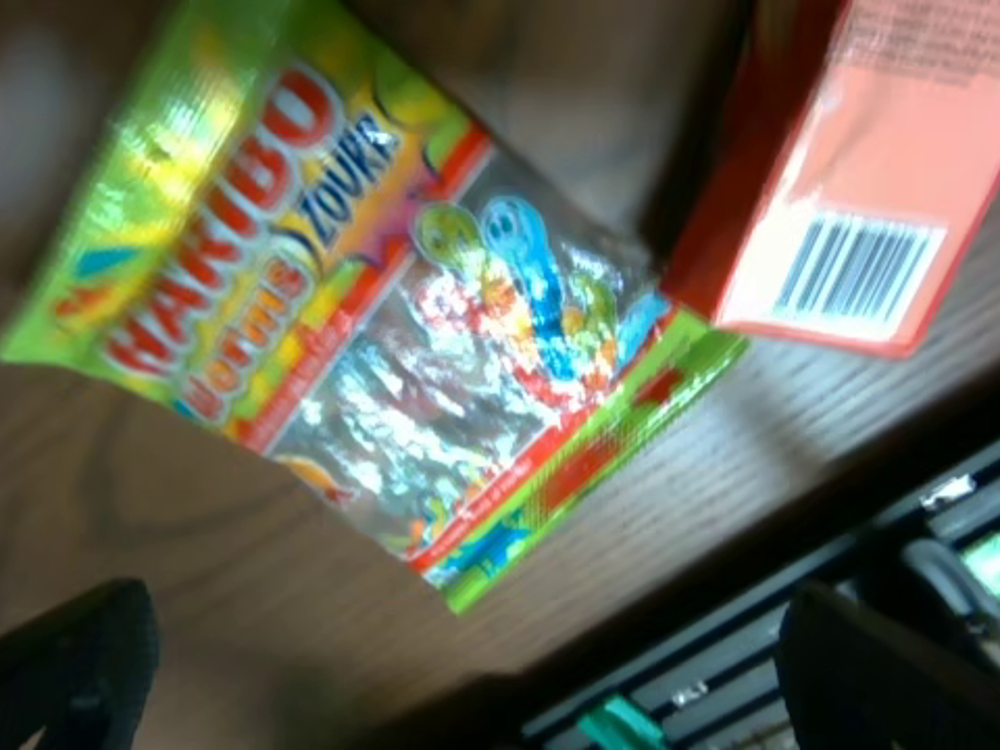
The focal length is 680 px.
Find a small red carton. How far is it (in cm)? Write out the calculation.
Location: (888, 90)
Edges: (728, 102), (992, 193)
Apparent size = √((992 - 728)² + (193 - 102)²) = 279 px
True size ≈ 6.4 cm
Distance from the camera = focal length · true size / apparent size = 680 · 6.4 / 279 = 15.6 cm
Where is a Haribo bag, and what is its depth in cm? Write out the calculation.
Location: (323, 278)
Edges: (105, 145), (643, 442)
Apparent size = √((643 - 105)² + (442 - 145)²) = 615 px
True size ≈ 18.5 cm
Distance from the camera = focal length · true size / apparent size = 680 · 18.5 / 615 = 20.5 cm
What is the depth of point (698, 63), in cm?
18.6
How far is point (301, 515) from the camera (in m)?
0.26
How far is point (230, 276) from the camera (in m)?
0.20
